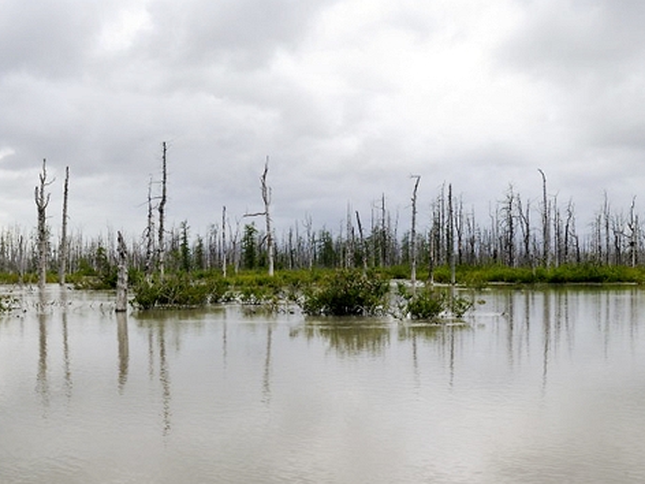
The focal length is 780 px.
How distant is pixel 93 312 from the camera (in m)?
21.1

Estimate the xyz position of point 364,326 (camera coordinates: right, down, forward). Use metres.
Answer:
(0.87, 1.75, 16.21)

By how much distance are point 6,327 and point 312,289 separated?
7287 millimetres

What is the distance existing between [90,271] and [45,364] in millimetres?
37088

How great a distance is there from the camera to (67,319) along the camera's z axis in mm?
19016

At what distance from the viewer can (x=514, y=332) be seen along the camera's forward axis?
49.2 ft

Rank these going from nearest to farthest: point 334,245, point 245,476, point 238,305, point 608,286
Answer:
1. point 245,476
2. point 238,305
3. point 608,286
4. point 334,245

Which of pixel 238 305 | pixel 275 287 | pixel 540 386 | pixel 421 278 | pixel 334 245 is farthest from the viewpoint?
pixel 334 245

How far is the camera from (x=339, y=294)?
1853 cm

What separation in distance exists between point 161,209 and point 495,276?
17379 millimetres

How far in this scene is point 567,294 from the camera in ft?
93.4

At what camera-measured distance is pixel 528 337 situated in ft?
46.8

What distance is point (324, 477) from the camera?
5.72 m

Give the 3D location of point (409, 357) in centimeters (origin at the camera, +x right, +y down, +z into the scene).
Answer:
(128, 170, 1147)

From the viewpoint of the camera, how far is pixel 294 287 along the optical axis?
27.9 metres

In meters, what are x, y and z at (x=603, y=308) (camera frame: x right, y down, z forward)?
(7.63, 1.80, 20.96)

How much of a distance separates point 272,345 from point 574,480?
8.14 meters

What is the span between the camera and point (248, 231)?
2241 inches

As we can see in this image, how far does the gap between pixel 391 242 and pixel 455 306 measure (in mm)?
55606

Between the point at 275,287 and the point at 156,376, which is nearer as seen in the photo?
the point at 156,376

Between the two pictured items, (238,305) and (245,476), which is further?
(238,305)

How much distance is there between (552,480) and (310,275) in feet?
98.4

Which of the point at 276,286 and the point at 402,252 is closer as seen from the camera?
the point at 276,286
